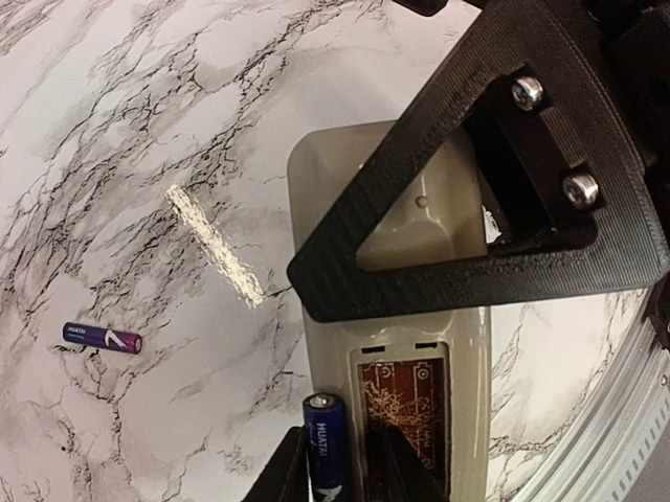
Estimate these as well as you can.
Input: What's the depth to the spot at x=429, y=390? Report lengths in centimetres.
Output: Approx. 8.8cm
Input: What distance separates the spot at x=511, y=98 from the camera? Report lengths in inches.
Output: Approx. 2.4in
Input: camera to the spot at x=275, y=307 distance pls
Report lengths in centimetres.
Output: Approx. 16.7cm
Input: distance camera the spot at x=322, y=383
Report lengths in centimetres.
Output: Approx. 8.7cm
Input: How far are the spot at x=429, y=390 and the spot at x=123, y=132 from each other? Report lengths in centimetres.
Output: Approx. 19.9cm
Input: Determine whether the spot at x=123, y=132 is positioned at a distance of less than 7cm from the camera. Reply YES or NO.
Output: NO
